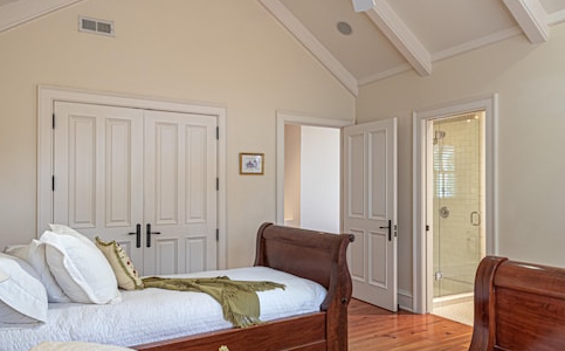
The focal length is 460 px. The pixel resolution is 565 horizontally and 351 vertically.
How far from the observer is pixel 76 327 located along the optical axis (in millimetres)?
2259

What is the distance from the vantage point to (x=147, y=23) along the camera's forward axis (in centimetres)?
441

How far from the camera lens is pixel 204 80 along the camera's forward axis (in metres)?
4.70

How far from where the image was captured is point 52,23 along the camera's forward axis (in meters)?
4.00

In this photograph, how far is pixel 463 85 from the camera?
422 cm

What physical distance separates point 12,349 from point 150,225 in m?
2.37

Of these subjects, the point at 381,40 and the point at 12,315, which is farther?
the point at 381,40

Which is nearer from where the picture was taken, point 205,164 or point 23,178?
point 23,178

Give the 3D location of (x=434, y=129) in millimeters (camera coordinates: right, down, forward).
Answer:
(1866, -568, 5549)

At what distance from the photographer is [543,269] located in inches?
72.3

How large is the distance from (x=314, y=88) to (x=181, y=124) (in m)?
1.64

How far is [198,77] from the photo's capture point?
4672mm

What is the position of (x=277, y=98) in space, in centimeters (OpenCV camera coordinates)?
(-5, -86, 513)

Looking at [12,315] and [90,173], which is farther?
[90,173]

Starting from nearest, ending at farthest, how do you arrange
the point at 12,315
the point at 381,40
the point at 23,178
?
1. the point at 12,315
2. the point at 23,178
3. the point at 381,40

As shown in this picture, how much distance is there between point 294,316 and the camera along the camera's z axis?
283 centimetres

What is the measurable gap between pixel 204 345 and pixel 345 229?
10.6ft

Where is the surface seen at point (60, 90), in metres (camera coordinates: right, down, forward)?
(-1.92, -0.74, 4.03)

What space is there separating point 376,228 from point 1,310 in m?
3.68

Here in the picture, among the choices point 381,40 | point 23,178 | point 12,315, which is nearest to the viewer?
point 12,315

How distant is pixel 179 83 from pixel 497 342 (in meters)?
3.63

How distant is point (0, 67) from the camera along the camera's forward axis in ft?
12.6

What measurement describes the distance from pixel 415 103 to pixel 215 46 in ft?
7.15
